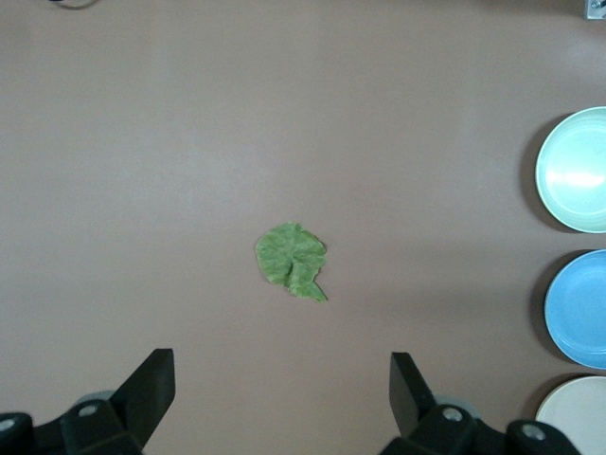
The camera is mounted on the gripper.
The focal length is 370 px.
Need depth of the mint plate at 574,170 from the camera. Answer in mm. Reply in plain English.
Somewhere near 591 mm.
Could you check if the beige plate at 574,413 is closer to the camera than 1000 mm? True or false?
true
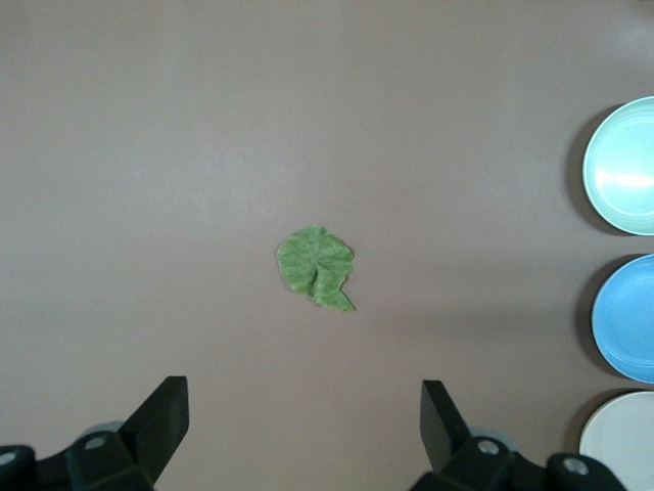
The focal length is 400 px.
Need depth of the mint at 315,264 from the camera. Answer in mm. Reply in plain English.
Somewhere near 615 mm.
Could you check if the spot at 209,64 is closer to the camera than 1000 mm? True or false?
true
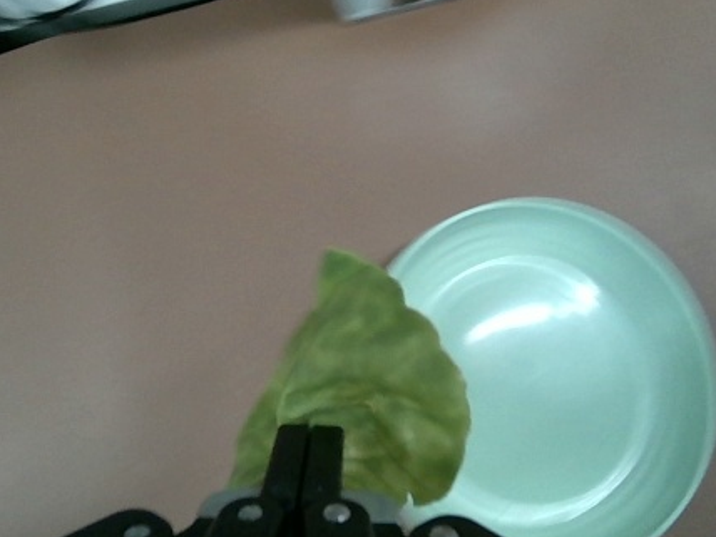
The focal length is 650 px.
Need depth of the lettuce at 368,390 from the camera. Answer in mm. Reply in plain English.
Somewhere near 162 mm.
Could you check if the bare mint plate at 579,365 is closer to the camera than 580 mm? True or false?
true
